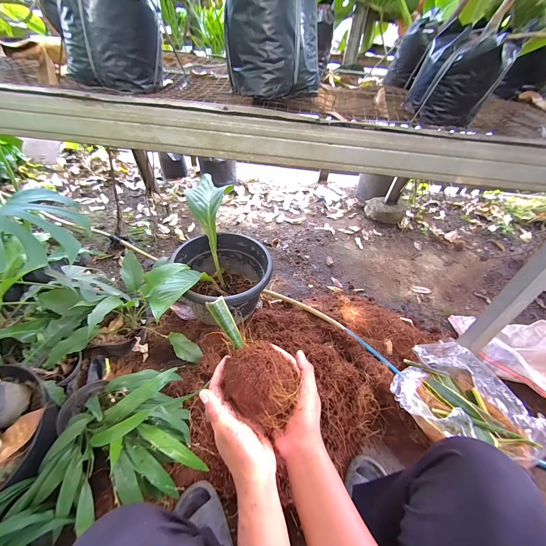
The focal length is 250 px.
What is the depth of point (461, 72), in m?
0.475
